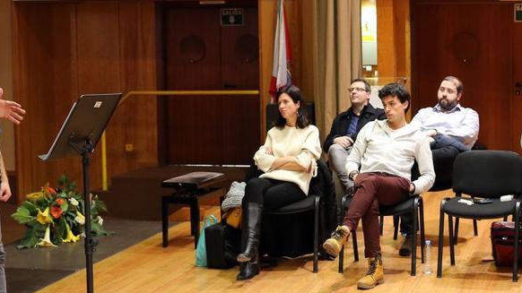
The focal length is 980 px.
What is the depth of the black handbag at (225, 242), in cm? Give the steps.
Edge pixels: (222, 221), (222, 269)
Physical size ≈ 31.1 cm
Size in the image = 269 − 221 = 48 px
Depth = focal length × physical size ÷ size in the image = 980 × 31.1 ÷ 48 = 635.0 cm
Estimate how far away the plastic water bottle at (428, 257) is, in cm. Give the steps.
Edge pixels: (427, 239), (427, 275)
Physical size ≈ 22.5 cm
Size in the image = 275 − 239 = 36 px
Depth = focal length × physical size ÷ size in the image = 980 × 22.5 ÷ 36 = 612.5 cm
